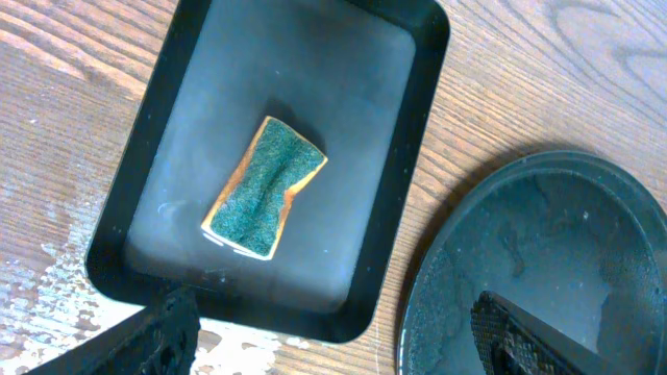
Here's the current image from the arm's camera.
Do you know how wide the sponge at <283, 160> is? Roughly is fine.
0.05 m
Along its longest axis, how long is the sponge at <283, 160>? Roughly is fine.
0.09 m
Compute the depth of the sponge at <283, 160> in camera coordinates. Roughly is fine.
0.24 m
